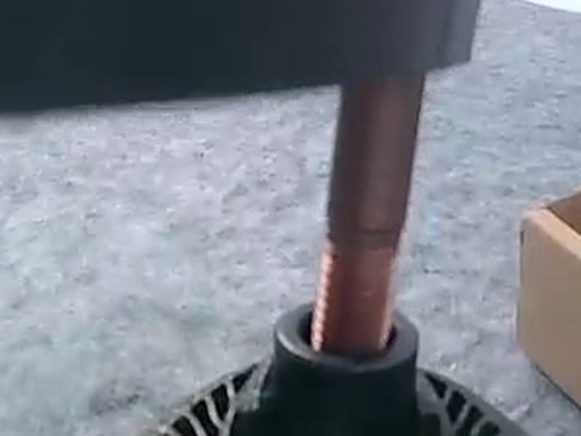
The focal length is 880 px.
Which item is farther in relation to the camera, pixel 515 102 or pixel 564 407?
pixel 515 102

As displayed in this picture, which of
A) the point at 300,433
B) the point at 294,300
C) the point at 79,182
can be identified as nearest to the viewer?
the point at 300,433

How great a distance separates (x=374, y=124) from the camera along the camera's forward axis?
0.10m

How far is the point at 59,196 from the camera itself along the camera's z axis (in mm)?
294

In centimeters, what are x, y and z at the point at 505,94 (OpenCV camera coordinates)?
(8.8, -5.0, 35.2)

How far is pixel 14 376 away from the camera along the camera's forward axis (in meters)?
0.22

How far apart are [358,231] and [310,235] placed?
0.16m

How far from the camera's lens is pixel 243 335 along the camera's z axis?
231 millimetres

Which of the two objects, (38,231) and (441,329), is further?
(38,231)

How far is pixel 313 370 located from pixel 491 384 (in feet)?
0.36

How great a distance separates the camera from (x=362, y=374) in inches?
4.34

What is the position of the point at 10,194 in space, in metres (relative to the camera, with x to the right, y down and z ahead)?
(-0.089, -0.008, 0.297)

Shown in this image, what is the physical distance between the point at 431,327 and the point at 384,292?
12.2cm

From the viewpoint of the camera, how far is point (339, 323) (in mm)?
112

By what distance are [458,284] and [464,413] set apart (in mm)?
132

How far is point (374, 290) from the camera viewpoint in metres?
0.11

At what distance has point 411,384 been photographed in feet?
0.38

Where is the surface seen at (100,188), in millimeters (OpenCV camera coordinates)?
(-62, -10, 299)

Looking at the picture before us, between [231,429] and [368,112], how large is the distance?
0.144 feet

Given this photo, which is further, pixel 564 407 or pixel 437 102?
pixel 437 102

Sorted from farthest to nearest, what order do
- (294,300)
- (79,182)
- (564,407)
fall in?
1. (79,182)
2. (294,300)
3. (564,407)

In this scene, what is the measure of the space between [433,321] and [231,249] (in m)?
0.07

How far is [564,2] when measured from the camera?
0.44 m
